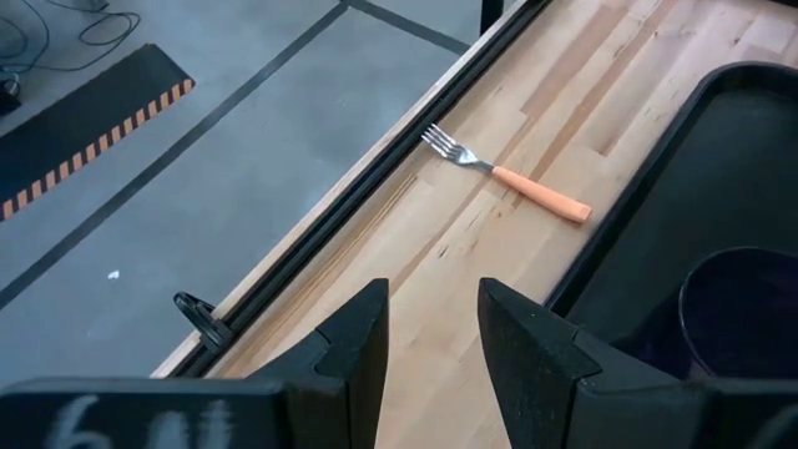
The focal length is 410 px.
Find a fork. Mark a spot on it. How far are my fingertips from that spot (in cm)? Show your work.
Where the fingertips would meet: pixel (439, 298), depth ≈ 11.0 cm
Fork: pixel (575, 211), depth ≈ 40.9 cm
Forward = object depth − fingertip depth = 40.9 − 11.0 = 29.9 cm
Right of the fingertips ≈ 16.6 cm
Down from the fingertips ≈ -3.6 cm
Total distance = √(forward² + right² + down²) = √(29.9² + 16.6² + (-3.6)²) = 34.4 cm
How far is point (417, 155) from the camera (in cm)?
48.0
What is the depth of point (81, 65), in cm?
206.0
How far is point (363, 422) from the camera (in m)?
0.069
